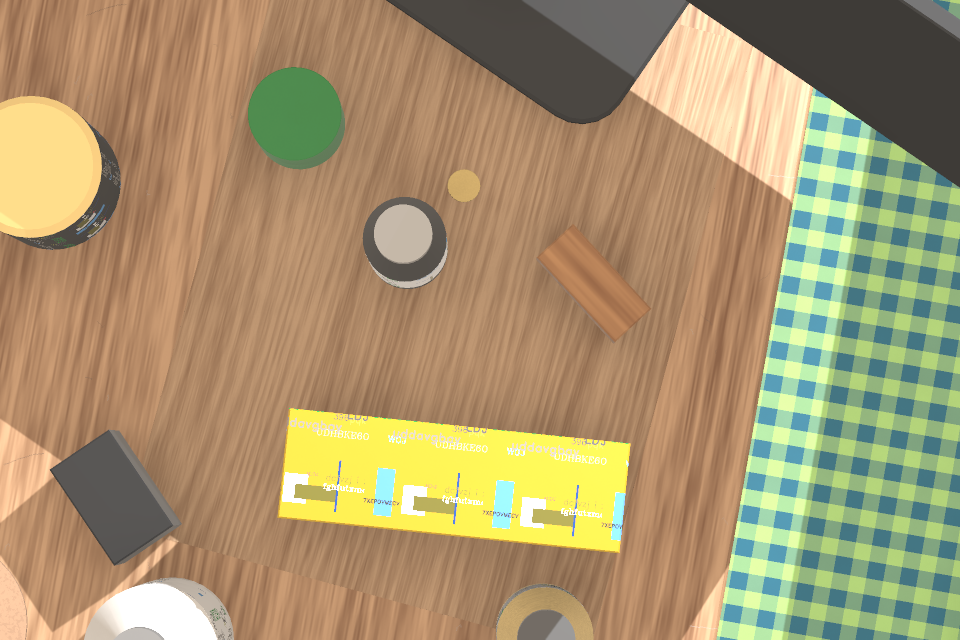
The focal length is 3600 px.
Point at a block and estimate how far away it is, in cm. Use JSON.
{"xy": [593, 283], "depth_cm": 195.7}
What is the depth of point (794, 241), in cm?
286.3
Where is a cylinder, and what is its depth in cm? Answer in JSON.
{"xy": [296, 118], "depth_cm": 192.5}
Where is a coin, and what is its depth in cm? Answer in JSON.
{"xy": [463, 185], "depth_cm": 197.9}
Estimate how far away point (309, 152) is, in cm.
192.4
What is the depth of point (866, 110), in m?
1.853
